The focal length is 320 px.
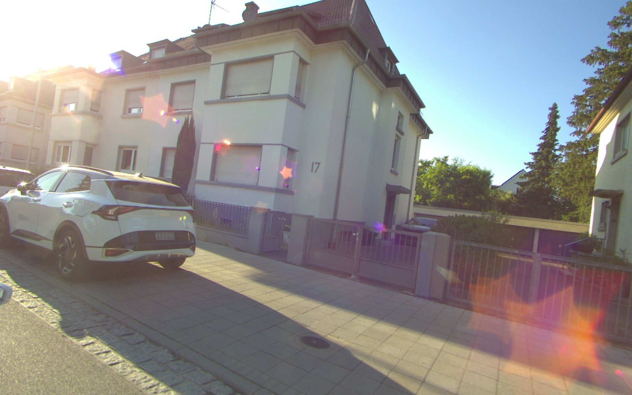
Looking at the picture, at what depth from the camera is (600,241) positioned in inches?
540

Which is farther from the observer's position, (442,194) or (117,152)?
(442,194)

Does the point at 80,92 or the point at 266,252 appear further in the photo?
the point at 80,92

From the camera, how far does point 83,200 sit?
473cm

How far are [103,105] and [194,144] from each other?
9451mm

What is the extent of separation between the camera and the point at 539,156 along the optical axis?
127ft

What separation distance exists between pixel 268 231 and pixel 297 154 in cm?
364

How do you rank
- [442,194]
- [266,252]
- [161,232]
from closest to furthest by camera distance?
[161,232], [266,252], [442,194]

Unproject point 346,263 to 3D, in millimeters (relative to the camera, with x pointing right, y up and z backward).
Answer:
(650, -1237, -7276)

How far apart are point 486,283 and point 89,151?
84.9ft

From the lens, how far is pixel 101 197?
469 centimetres

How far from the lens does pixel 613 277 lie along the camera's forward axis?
993cm

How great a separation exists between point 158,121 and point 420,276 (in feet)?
49.4

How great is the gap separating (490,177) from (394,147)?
2954 centimetres

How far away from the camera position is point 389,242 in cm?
1571

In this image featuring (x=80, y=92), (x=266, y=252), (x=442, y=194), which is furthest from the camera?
(x=442, y=194)

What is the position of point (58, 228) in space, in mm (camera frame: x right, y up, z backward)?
(-3967, -331, -4981)

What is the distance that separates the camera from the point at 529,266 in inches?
568

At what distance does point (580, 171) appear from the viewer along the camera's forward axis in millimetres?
24724

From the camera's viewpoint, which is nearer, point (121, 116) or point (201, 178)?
point (201, 178)

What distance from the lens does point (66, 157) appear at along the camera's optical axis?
21.0m

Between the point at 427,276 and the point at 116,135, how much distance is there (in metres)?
18.6

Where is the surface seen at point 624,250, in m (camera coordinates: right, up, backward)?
(9.03, -1.24, -9.54)
